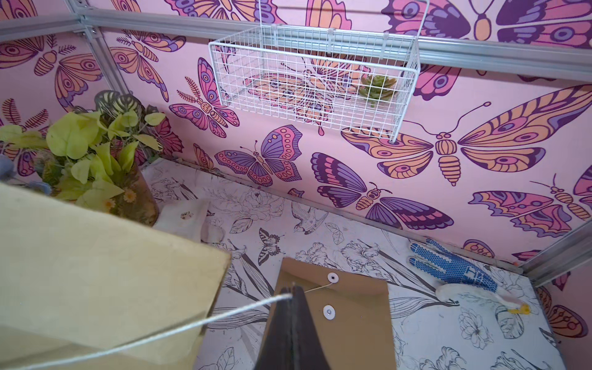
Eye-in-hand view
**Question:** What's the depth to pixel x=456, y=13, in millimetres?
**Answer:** 307 millimetres

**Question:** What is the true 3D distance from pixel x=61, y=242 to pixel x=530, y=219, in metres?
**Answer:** 0.700 metres

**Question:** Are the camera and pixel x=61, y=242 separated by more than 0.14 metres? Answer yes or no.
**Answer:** No

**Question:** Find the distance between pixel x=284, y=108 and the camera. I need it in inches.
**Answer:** 19.8 inches

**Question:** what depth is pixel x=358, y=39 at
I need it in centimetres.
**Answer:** 33.7 centimetres

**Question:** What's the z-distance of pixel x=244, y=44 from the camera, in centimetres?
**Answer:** 40.9 centimetres

